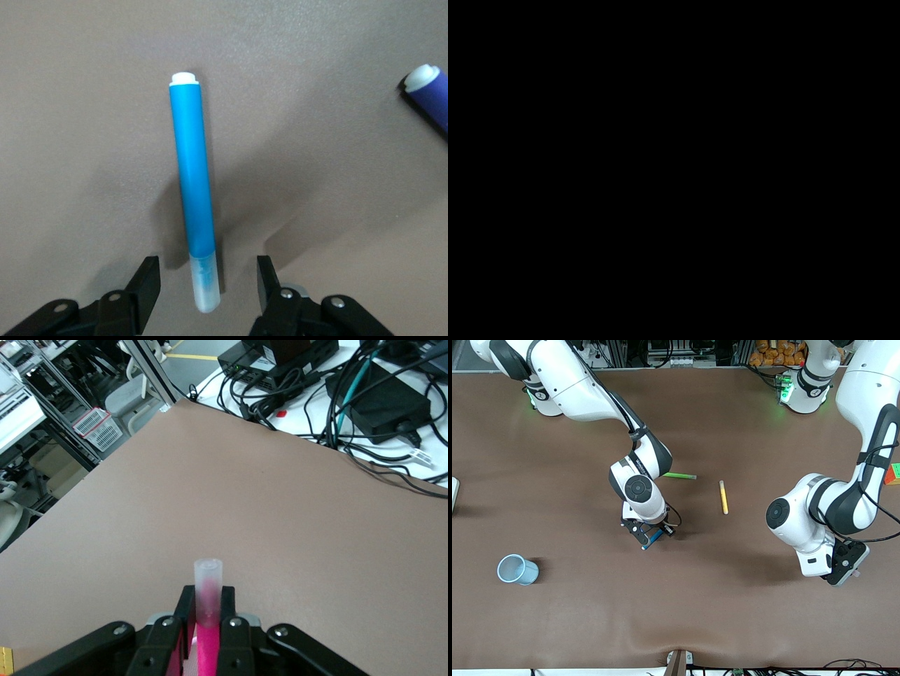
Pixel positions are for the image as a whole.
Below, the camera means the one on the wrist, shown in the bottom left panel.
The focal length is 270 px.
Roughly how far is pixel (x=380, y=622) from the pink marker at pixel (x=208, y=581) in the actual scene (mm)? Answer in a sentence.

The real-world distance between pixel (x=380, y=622) and the pink marker at pixel (x=208, y=581) is approximately 226 mm.

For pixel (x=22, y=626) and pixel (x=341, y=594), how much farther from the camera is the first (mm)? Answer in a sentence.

Subtracting the depth of pixel (x=341, y=594) from that of pixel (x=22, y=626) gives 192 mm.

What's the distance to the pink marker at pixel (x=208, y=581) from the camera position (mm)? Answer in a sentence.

The pink marker at pixel (x=208, y=581) lies at roughly 141 mm from the camera.

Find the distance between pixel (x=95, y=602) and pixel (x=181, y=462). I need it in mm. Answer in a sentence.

The Euclidean distance from pixel (x=95, y=602) to pixel (x=181, y=462) measures 316 mm.

